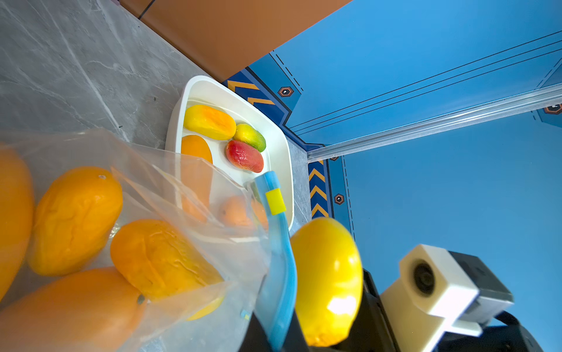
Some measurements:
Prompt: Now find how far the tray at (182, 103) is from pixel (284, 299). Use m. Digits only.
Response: 0.310

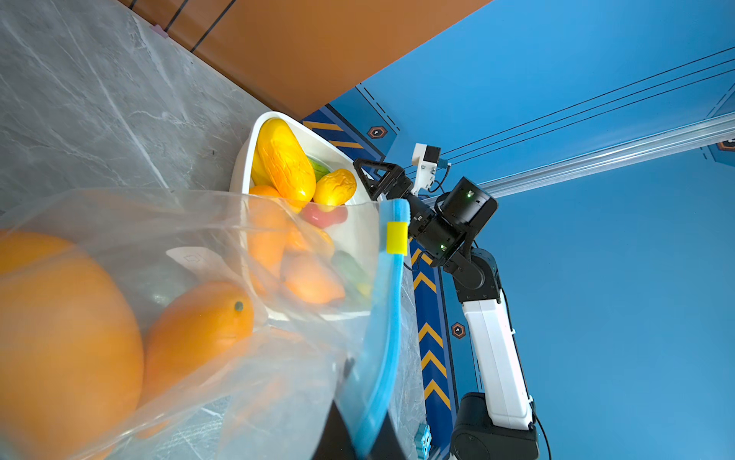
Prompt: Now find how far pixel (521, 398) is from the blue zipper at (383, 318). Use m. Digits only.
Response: 0.408

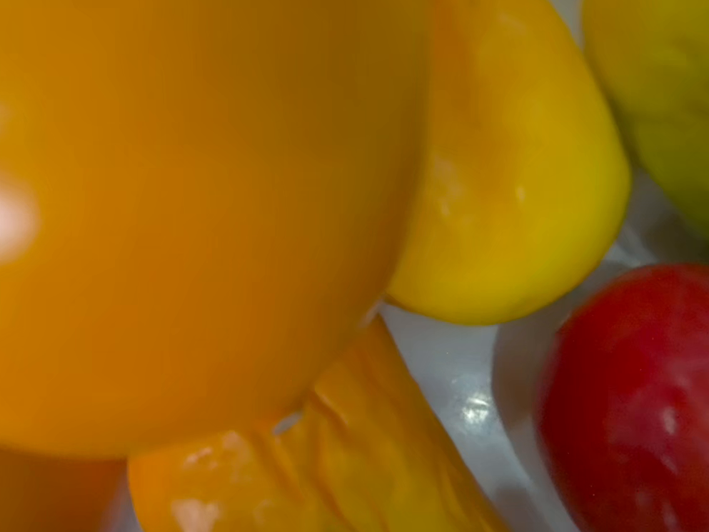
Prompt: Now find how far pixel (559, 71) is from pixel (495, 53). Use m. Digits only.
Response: 0.010

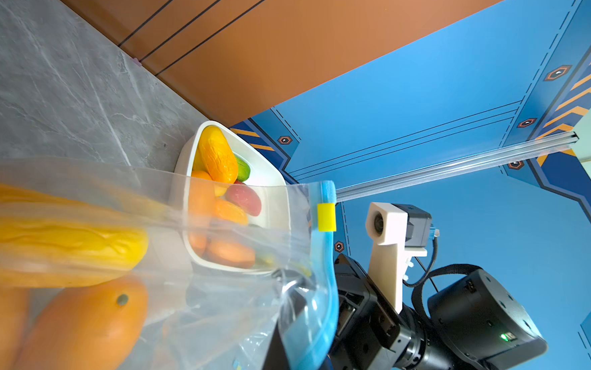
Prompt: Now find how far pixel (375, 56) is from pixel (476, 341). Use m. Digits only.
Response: 0.469

